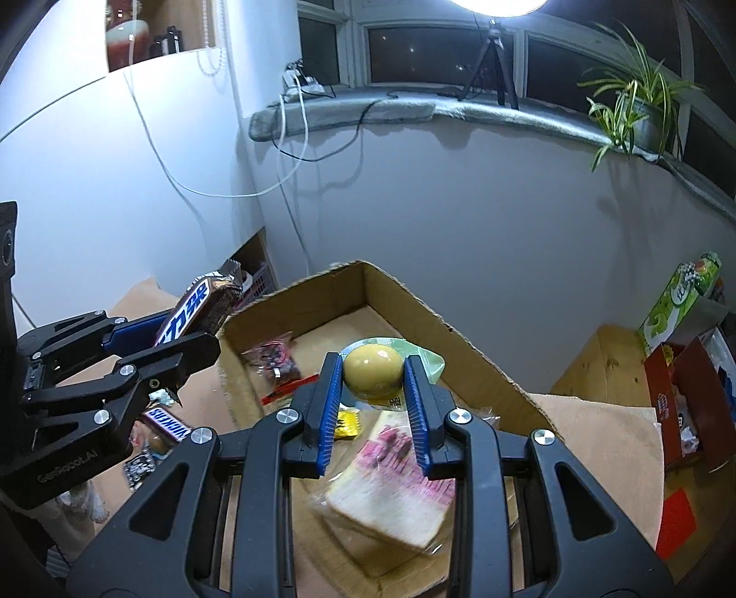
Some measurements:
how far apart point (x=291, y=96) and point (x=414, y=492)
Answer in meters. Leave out the unit.
0.735
Say the depth of point (x=156, y=187). Answer in meters. Leave out the unit.
0.403
What's the as-the-crow-flies distance from point (x=411, y=146) to point (x=426, y=256) in meters? Leave out the unit.
0.254
Along the viewing direction, how far away is point (x=408, y=297) in meters? Leave out the unit.
0.252
Is point (x=414, y=492) further back in the scene than point (x=411, y=146)? Write 1 for yes and 0 for no.
0
In terms of depth, which comes first from the camera: point (x=411, y=78) or point (x=426, y=256)?
point (x=426, y=256)
If I'm looking through this camera, how far away is point (x=291, y=96) in meters? Leave out the unit.
0.536
Please determine how far apart point (x=411, y=78) and point (x=408, y=297) are. Answer in meters. Leave out the unit.
1.206
